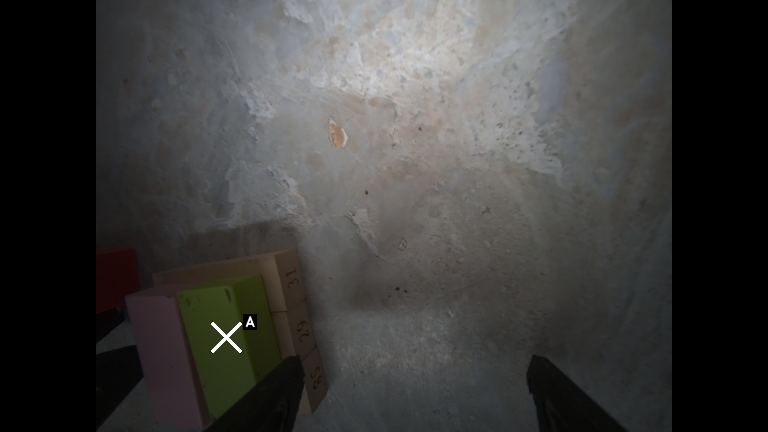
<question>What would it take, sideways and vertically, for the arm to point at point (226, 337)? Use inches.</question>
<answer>left: 3.0 and up: 0.3</answer>
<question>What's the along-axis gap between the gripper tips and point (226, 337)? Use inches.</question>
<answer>0.4</answer>
